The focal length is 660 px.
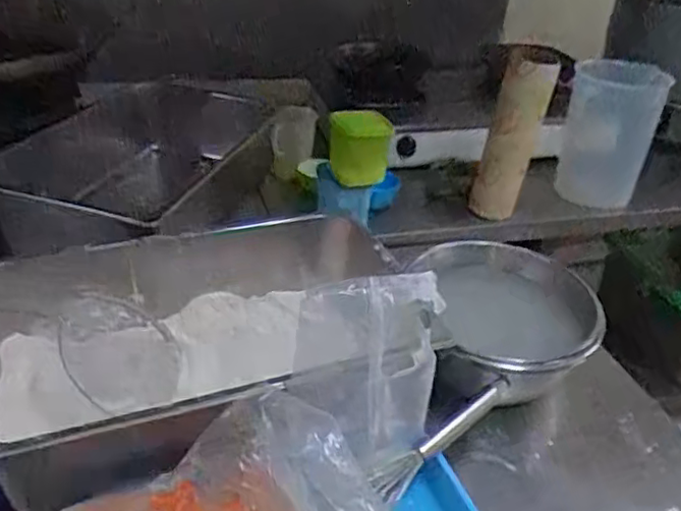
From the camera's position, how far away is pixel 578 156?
4.428 ft

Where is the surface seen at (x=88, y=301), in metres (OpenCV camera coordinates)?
(-0.331, 0.061, 0.879)

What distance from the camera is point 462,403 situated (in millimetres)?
820

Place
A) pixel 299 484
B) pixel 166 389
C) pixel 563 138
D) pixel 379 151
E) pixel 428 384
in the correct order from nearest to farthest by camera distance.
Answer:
pixel 299 484 < pixel 428 384 < pixel 166 389 < pixel 379 151 < pixel 563 138

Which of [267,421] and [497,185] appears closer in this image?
[267,421]

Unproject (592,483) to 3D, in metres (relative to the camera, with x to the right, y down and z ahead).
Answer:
(0.317, 0.285, 0.808)

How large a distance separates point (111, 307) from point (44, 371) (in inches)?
4.94

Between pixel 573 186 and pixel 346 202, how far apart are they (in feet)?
1.776

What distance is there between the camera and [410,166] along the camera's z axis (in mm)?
1398

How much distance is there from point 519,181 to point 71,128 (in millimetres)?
786

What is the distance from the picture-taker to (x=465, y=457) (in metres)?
0.837

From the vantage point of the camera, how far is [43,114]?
1.091 meters

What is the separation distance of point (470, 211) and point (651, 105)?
0.433m

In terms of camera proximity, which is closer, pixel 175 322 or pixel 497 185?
pixel 175 322

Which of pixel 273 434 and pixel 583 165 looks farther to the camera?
pixel 583 165

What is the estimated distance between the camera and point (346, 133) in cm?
109.9

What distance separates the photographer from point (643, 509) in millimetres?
772

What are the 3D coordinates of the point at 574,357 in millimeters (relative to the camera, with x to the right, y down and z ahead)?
(297, 130, 818)

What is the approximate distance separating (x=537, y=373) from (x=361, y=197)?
462 millimetres

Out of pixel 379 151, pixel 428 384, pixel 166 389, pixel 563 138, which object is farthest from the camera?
pixel 563 138

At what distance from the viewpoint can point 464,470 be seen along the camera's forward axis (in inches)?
32.70

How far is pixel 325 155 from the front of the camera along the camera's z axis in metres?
1.257

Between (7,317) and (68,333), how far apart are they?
79mm
